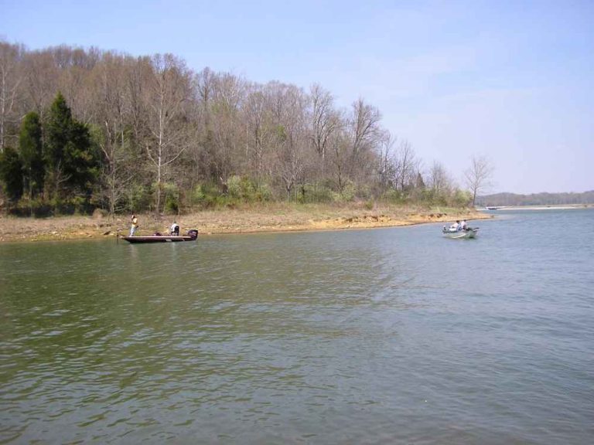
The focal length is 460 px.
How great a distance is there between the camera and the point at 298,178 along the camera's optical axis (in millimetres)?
73812

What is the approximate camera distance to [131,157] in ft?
188

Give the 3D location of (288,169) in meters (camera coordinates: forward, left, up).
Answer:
(72.81, 1.28, 8.33)

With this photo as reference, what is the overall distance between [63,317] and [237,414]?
9315 millimetres

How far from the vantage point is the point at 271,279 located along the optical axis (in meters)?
21.2

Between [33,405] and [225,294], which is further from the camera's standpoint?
[225,294]

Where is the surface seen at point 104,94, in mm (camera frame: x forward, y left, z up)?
(63219, 26243, 17478)

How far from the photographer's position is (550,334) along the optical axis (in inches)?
480

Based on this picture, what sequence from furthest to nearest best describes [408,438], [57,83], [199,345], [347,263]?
[57,83]
[347,263]
[199,345]
[408,438]

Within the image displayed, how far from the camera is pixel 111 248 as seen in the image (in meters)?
36.7

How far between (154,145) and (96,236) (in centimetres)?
2033

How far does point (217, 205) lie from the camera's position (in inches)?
2400

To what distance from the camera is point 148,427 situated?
7.57 m

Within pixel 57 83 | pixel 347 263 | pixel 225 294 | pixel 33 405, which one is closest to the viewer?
pixel 33 405

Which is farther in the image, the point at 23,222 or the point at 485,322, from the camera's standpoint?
the point at 23,222

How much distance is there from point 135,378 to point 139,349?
6.26 ft

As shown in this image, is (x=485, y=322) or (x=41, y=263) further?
(x=41, y=263)

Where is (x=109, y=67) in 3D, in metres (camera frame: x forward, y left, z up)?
(71.06, 28.79, 23.80)

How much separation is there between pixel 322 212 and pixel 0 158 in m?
37.9

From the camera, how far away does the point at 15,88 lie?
53.0 meters

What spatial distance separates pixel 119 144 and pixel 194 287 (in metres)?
44.6

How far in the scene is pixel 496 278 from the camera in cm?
2069

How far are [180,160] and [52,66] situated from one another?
2660 centimetres
